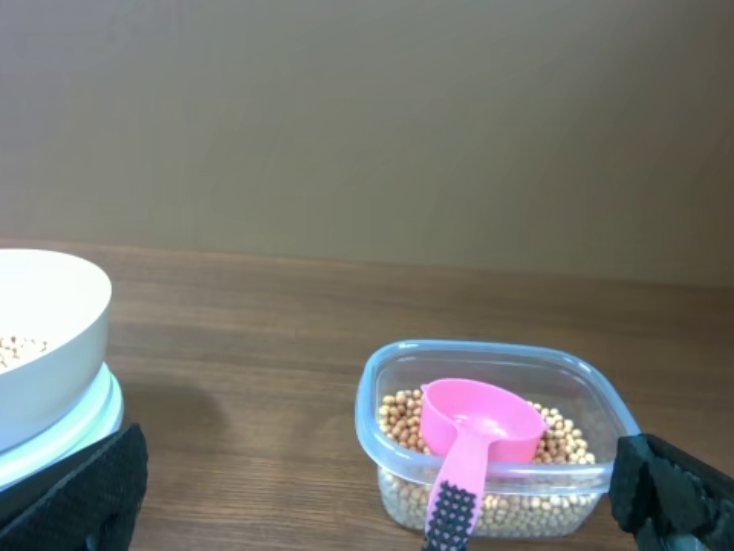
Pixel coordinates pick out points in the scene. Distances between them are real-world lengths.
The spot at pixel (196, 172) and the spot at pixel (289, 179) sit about 0.11 m from each other.
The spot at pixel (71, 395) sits 0.29 m from the camera.
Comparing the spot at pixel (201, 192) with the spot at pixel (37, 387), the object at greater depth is the spot at pixel (201, 192).
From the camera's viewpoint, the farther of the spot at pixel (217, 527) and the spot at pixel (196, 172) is the spot at pixel (196, 172).
